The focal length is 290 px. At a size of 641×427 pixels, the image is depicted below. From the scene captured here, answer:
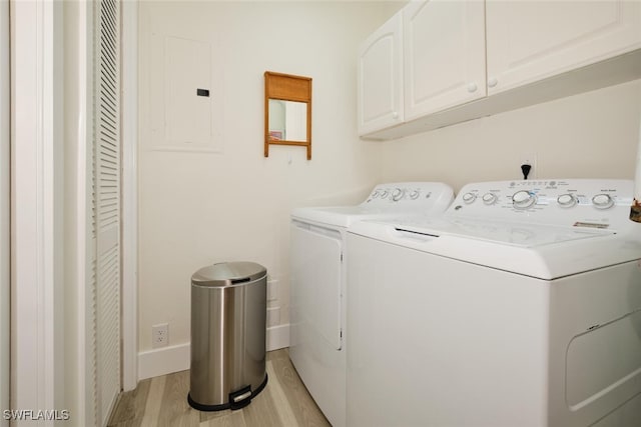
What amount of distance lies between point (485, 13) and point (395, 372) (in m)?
1.38

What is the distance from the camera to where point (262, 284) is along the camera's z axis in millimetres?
1548

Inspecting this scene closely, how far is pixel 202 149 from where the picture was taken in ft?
5.83

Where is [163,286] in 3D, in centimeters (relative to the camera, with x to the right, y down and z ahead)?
(-93, 43, 172)

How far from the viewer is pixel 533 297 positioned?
570 millimetres

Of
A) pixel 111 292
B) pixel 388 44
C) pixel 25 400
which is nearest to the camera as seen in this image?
pixel 25 400

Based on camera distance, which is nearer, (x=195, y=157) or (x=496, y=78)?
(x=496, y=78)

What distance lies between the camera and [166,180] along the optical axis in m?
1.71

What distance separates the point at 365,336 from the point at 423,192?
36.1 inches

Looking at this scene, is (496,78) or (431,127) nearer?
(496,78)

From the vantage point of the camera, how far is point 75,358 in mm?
890

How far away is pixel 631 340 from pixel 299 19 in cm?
231

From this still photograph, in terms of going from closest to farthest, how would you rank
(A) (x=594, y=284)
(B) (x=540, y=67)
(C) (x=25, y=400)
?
(A) (x=594, y=284) < (C) (x=25, y=400) < (B) (x=540, y=67)

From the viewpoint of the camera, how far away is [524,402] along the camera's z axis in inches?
23.0

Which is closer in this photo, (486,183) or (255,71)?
(486,183)

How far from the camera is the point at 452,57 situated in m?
1.29

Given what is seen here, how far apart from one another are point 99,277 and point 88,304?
203 millimetres

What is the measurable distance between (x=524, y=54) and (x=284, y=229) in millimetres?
1527

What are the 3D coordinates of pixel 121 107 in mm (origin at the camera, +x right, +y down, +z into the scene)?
(-1030, -550, 1503)

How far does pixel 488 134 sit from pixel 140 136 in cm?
189

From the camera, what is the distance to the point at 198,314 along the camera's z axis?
1.42 m

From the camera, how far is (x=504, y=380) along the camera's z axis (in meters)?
0.62

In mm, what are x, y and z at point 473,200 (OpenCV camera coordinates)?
(699, -60, 1327)
